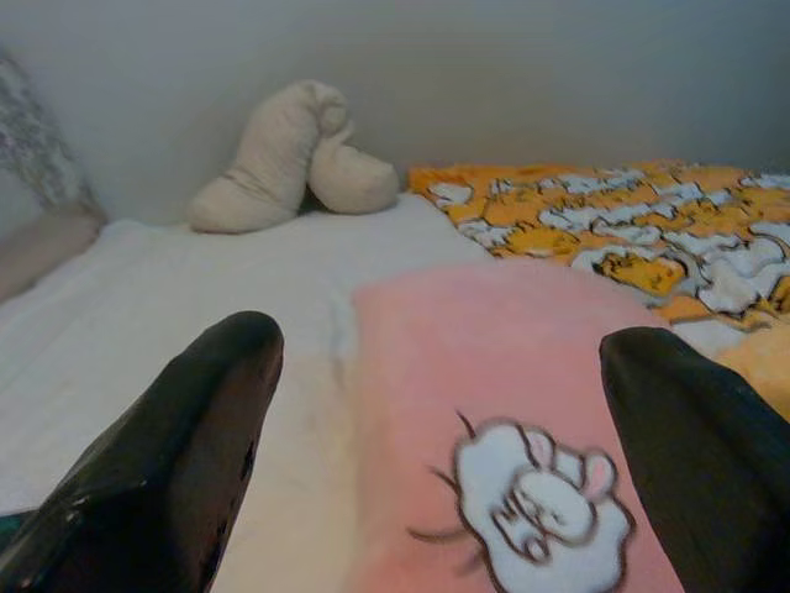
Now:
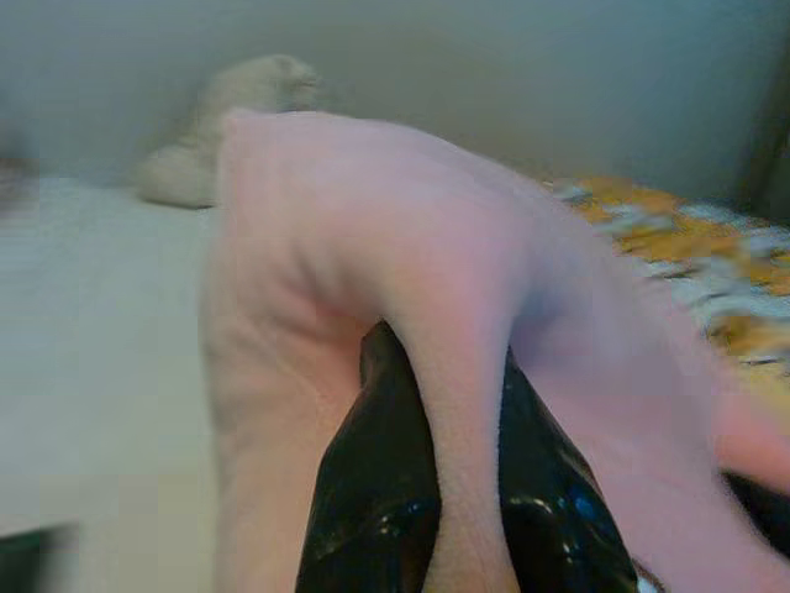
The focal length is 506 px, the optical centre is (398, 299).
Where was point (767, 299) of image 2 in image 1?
out of view
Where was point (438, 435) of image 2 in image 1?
out of view
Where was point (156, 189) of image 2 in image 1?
[204, 220]
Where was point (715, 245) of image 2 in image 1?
[784, 212]
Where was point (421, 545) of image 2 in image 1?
out of view
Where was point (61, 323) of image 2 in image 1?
[108, 336]
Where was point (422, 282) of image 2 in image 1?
out of view
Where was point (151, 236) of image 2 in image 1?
[197, 260]
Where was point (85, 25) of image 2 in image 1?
[140, 84]
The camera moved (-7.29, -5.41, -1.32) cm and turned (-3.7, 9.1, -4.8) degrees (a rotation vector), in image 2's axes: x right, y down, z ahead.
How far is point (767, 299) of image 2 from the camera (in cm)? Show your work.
Match in image 1: out of view, so can't triangulate
Depth ≈ 75.8 cm
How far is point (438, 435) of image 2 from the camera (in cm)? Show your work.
Match in image 1: out of view, so can't triangulate
Depth ≈ 6.2 cm
